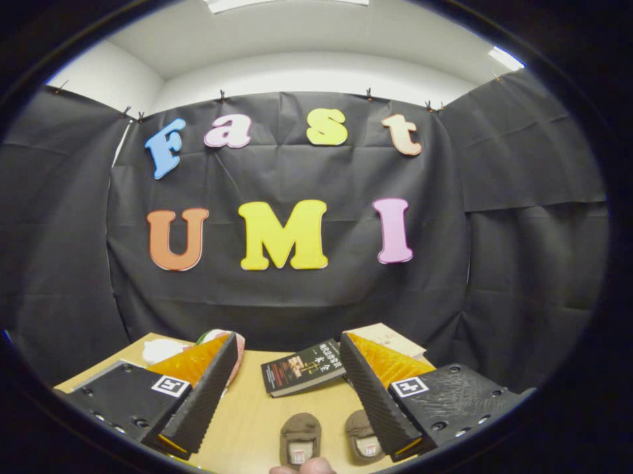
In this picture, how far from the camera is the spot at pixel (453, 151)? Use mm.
879 mm
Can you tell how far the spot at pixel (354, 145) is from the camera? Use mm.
885 mm
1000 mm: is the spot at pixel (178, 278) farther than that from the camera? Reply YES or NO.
NO
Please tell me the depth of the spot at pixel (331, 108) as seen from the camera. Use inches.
35.1 in
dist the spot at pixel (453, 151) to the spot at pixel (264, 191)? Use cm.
101.5 cm
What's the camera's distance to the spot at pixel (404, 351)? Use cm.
47.4 cm
